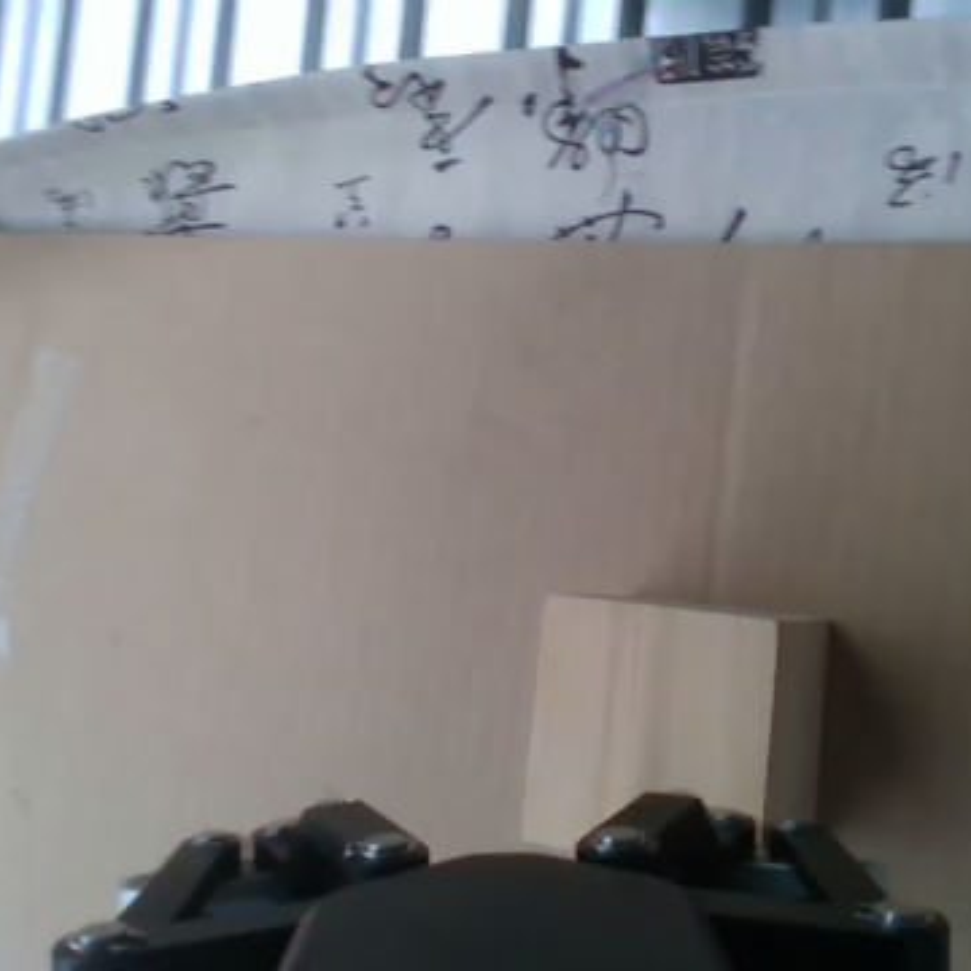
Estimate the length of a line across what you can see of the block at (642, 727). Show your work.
Real size: about 7.2 cm
Edges: (535, 719), (818, 741)
Apparent size = sqrt((818 - 535)^2 + (741 - 719)^2) = 284 px
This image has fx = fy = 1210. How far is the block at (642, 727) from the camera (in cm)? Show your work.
Depth = focal length * real size / apparent size = 1210 * 7.2 / 284 = 30.7 cm
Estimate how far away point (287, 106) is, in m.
0.400
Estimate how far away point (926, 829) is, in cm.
31.2
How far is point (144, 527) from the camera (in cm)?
42.5
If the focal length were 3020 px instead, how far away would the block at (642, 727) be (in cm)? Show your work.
Depth = focal length * real size / apparent size = 3020 * 7.2 / 284 = 76.6 cm
